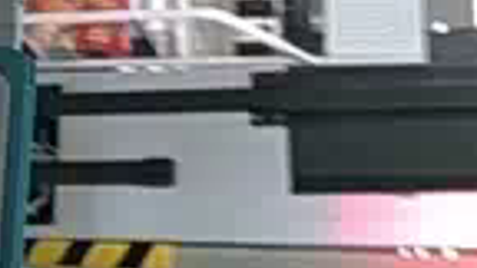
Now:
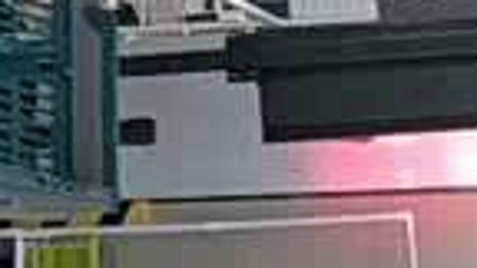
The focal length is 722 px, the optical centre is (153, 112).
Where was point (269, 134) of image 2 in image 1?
[299, 183]
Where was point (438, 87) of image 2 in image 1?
out of view
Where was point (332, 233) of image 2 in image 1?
out of view
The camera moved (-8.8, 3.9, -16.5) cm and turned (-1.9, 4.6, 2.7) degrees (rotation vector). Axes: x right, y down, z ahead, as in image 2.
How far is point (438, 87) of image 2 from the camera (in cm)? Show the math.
Match in image 1: out of view, so can't triangulate
Estimated depth ≈ 160.6 cm
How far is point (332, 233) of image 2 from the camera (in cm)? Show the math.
Match in image 1: out of view, so can't triangulate
Estimated depth ≈ 225.3 cm
